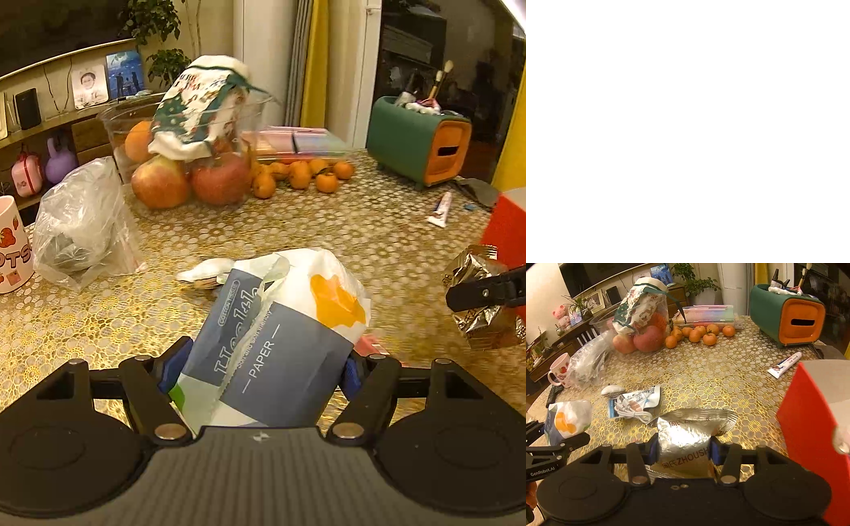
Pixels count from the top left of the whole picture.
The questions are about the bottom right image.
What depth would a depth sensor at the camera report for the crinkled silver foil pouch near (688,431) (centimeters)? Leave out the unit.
11.6
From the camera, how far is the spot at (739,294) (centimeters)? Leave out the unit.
114.2
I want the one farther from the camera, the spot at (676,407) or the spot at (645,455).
spot at (676,407)
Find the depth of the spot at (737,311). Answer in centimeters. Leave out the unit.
129.5
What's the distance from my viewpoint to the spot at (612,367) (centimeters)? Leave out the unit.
39.9
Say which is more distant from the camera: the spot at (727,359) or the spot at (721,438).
spot at (727,359)
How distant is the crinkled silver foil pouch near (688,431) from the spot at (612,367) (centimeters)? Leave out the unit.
37.6
